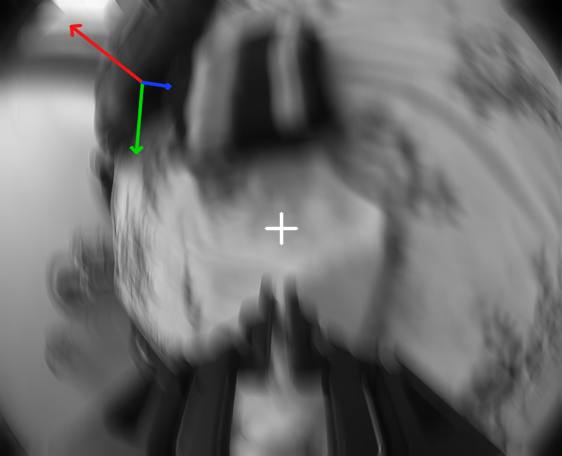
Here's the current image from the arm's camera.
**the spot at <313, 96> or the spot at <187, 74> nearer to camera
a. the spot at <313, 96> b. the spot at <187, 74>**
a.

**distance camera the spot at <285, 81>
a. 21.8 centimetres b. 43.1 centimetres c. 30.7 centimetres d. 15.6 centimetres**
a.

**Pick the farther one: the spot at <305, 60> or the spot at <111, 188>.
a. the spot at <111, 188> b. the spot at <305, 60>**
a.

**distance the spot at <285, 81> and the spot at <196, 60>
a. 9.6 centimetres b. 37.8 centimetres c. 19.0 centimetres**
c.

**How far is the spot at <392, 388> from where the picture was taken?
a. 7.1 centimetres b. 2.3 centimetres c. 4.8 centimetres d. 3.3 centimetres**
c.

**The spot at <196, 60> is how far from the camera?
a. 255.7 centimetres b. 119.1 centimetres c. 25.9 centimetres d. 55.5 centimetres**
c.

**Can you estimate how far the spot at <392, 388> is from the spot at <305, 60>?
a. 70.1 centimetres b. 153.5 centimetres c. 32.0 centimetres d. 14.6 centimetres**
c.

